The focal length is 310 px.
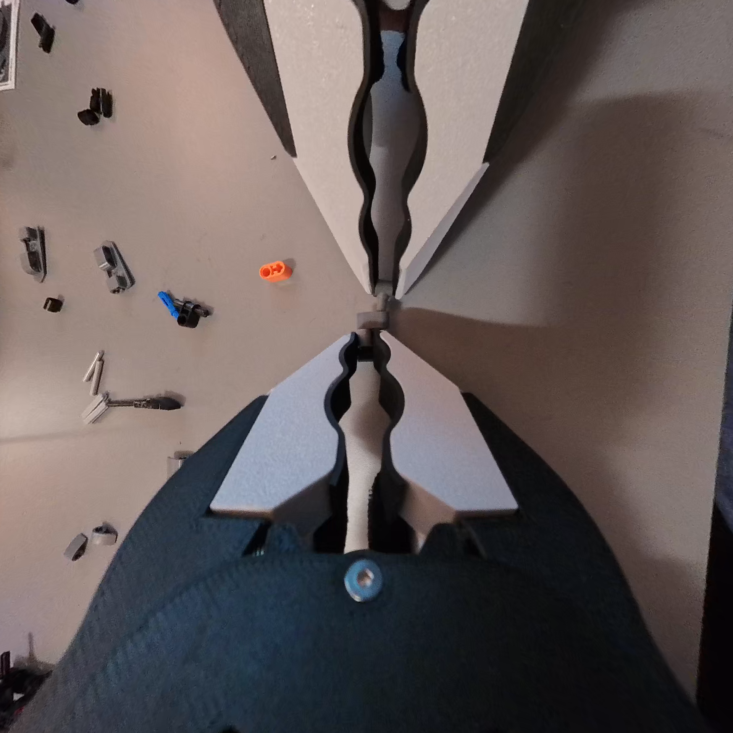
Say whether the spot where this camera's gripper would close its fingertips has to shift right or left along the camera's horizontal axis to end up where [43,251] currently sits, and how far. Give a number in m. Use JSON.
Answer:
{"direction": "left", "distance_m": 0.232}

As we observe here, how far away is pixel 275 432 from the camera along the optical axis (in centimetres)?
8.1

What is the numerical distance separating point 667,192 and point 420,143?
4.29 inches

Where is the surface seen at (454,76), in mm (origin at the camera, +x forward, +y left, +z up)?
(81, -23, 76)

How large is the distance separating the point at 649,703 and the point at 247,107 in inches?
10.18

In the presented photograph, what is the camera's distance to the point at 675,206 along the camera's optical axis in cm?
12.5

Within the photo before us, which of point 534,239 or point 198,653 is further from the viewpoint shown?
point 534,239

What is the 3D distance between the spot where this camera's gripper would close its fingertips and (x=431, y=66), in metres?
0.097

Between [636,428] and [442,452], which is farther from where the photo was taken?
[636,428]

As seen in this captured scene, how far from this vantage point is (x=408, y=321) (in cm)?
15.4

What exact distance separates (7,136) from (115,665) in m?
0.373

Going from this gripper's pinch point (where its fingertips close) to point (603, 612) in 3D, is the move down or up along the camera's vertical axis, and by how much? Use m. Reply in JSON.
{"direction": "down", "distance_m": 0.054}

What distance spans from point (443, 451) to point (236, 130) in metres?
0.212

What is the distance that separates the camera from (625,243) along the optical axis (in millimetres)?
130

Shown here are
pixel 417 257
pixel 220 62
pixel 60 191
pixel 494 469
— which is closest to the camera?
pixel 494 469

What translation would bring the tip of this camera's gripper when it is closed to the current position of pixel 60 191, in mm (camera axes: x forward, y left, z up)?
(66, 217, 109)

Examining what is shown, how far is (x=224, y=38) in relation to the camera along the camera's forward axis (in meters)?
0.181

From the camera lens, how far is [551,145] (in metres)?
0.137

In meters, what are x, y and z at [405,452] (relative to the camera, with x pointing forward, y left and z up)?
(0.076, -0.010, -0.021)

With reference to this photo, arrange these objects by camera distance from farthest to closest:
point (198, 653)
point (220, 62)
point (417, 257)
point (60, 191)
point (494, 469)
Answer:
point (60, 191) → point (220, 62) → point (417, 257) → point (494, 469) → point (198, 653)

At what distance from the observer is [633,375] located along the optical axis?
129 millimetres

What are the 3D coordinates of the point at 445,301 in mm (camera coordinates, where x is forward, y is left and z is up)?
(149, -38, 32)

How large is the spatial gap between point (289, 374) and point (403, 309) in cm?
7.2

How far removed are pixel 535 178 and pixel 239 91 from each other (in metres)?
0.172

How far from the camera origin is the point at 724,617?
12.4 cm

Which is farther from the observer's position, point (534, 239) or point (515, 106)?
point (534, 239)

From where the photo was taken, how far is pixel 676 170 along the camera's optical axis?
0.125m
